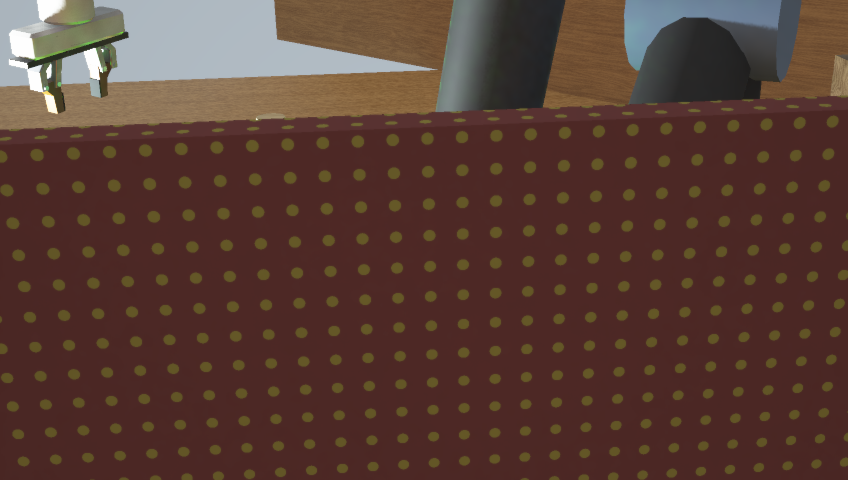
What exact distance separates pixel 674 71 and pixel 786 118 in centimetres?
29.2

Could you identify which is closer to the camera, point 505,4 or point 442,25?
point 505,4

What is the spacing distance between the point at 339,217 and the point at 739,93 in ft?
1.26

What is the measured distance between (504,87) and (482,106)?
0.02 meters

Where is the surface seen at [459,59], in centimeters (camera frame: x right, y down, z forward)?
(2.6, -13.4, 76.1)

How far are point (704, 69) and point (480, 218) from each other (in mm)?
332

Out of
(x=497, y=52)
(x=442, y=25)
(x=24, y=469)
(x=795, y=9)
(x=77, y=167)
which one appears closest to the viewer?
(x=77, y=167)

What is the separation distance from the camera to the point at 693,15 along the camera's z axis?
26.07 inches

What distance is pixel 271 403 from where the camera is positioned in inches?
15.56

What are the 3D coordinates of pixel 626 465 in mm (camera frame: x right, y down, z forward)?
(83, 92, 419)

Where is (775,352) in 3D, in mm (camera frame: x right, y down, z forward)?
(139, 44, 404)

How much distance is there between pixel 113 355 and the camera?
1.255 ft

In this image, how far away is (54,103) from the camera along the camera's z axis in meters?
0.96

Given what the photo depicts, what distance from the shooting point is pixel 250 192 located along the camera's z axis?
1.192ft

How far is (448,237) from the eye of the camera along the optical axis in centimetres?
37.5

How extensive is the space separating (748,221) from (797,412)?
8.9 cm

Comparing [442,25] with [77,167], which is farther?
[442,25]

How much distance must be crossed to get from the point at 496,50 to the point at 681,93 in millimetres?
154

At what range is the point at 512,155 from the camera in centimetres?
36.6

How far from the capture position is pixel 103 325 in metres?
0.38

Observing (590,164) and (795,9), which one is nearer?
(590,164)

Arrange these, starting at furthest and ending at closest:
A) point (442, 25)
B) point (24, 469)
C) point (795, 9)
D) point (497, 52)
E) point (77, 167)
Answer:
point (442, 25)
point (497, 52)
point (795, 9)
point (24, 469)
point (77, 167)

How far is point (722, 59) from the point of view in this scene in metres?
0.65
